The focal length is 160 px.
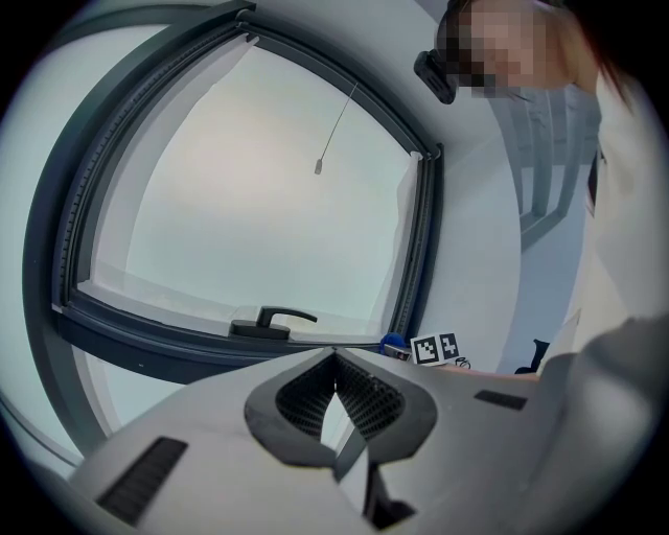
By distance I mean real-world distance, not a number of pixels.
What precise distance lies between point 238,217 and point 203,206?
2.85 inches

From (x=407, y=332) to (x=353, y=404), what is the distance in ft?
1.477

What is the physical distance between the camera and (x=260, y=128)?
0.857ft

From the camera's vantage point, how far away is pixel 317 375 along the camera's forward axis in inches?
3.24

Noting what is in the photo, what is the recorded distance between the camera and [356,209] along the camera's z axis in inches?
16.10

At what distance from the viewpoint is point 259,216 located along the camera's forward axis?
0.291 meters

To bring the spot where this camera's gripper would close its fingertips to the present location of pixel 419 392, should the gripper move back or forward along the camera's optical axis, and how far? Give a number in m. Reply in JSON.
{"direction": "back", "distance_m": 0.058}

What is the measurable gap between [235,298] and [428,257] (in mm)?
546

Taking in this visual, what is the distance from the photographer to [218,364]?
200 millimetres

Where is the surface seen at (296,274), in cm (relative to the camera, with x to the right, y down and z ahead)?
(-8.1, 1.3, 34.2)

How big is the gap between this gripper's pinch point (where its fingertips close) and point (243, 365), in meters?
0.221

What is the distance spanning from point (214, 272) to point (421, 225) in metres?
0.586

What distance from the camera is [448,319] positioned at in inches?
15.15

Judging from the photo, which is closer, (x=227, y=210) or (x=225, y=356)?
(x=225, y=356)

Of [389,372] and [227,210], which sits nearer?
[389,372]

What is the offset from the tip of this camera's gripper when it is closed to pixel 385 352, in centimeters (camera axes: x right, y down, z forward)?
(13.8, 18.4, 29.3)

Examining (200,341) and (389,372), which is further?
(200,341)

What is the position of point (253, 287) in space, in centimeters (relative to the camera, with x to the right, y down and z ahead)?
(-16.1, 3.9, 29.8)

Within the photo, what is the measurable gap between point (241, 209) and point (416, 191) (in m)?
0.566

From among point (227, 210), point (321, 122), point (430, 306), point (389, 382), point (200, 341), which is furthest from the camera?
point (430, 306)

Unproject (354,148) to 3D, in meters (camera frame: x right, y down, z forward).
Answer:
(0.062, -0.345, 0.388)

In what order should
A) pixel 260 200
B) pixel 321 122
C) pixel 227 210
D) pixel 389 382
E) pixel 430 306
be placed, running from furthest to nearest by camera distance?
pixel 430 306 → pixel 321 122 → pixel 260 200 → pixel 227 210 → pixel 389 382

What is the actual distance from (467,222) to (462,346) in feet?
1.216

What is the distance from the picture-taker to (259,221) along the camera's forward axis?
29.2cm

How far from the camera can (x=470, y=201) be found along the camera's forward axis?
395 millimetres

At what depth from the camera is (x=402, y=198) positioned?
0.498 m

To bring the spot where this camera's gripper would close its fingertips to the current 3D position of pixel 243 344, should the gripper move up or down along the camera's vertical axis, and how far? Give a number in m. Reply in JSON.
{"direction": "down", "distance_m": 0.080}
